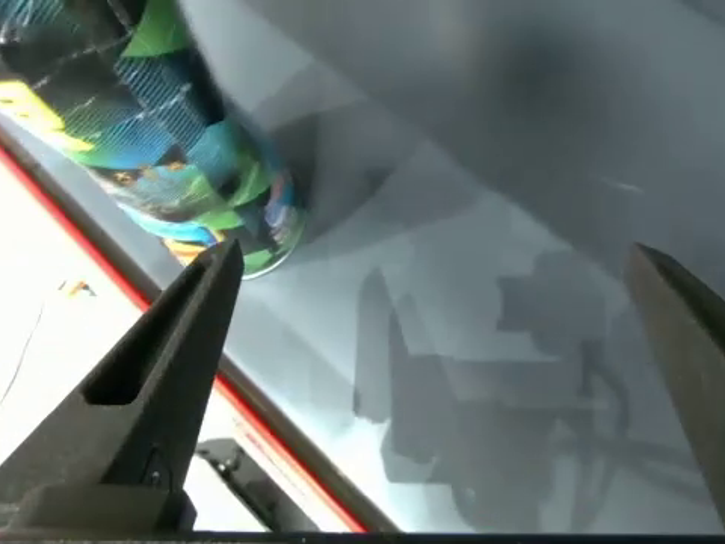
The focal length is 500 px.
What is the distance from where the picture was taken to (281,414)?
0.736ft

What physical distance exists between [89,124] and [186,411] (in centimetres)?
7.8

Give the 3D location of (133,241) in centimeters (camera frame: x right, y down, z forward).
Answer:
(-11.4, -1.6, 25.6)

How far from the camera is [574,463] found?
0.662 feet

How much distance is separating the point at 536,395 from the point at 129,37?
7.69 inches

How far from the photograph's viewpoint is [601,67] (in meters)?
0.260

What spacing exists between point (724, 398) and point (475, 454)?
0.140 metres

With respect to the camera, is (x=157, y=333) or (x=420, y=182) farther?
(x=420, y=182)

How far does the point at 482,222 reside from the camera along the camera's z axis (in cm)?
24.2

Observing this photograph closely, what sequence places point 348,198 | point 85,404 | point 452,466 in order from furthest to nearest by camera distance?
point 348,198, point 452,466, point 85,404

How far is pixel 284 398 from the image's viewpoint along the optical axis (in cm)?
22.6

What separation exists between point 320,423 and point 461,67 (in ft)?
0.669

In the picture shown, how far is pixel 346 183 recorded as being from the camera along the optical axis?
0.258m

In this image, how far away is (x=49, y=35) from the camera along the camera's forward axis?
105 millimetres

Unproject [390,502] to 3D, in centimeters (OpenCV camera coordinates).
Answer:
(1.2, 9.7, 20.7)

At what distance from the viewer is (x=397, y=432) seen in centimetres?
21.5

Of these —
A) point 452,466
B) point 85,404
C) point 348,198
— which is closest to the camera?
point 85,404

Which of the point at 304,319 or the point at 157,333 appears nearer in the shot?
the point at 157,333

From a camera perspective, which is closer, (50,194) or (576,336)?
(576,336)

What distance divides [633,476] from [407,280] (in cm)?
12.9

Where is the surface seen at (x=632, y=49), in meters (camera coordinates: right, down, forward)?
(0.150, -0.124, 0.261)

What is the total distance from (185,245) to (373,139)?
119mm

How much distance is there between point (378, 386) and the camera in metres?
0.223
